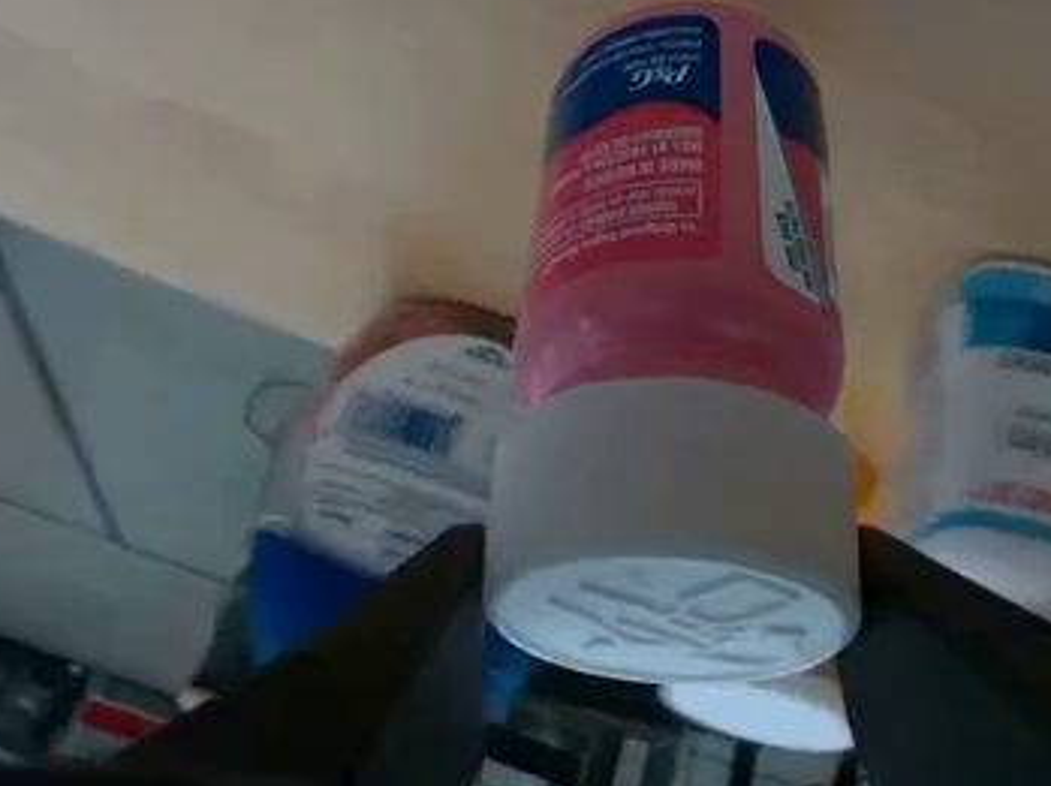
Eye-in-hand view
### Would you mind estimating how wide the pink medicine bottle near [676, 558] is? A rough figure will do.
3 cm

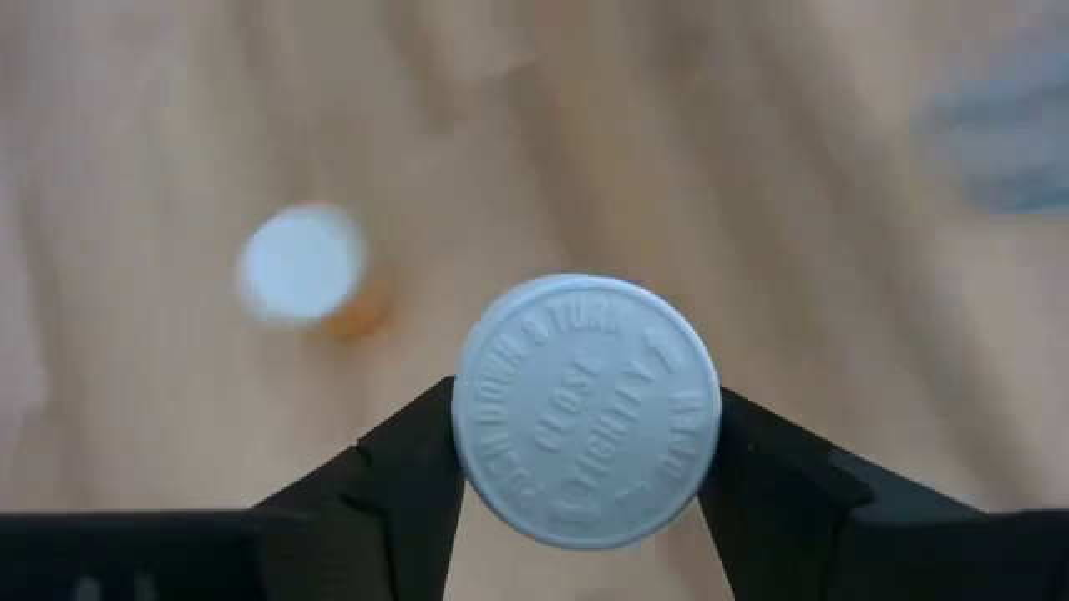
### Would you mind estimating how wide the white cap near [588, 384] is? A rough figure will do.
4 cm

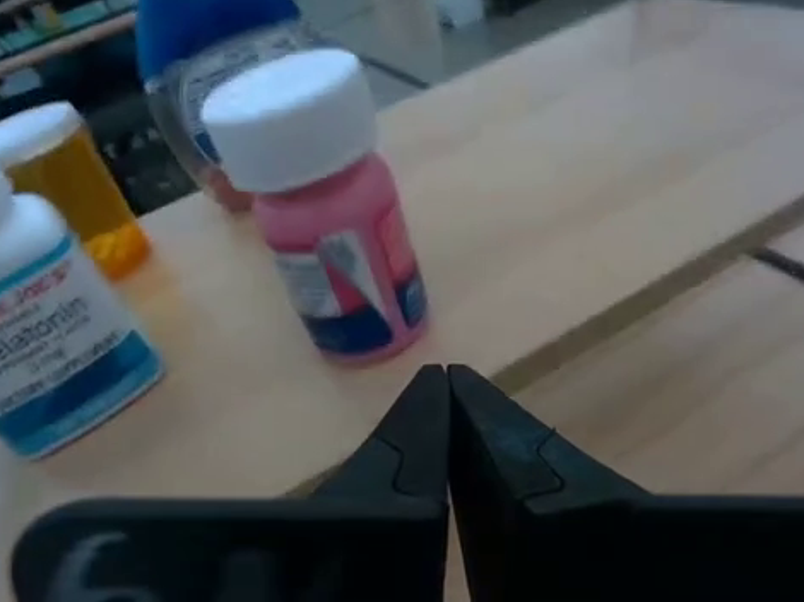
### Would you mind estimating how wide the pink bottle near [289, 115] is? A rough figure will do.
3 cm

